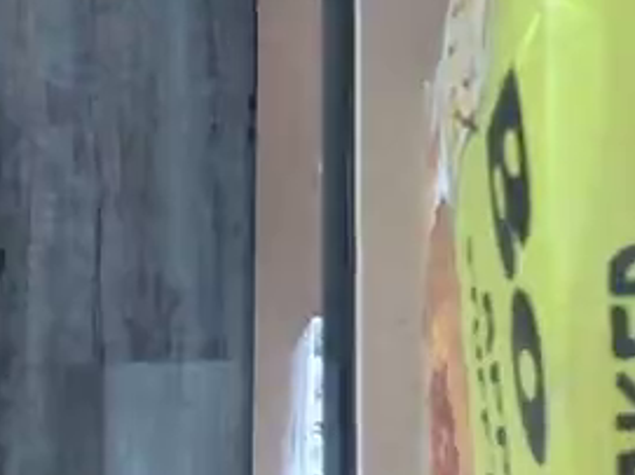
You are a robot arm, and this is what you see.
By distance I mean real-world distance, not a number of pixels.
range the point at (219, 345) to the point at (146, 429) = 3.0 inches
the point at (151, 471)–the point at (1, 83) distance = 11.7 inches
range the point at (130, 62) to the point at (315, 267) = 8.7 inches
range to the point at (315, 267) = 37.4 inches
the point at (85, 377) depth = 39.2 inches
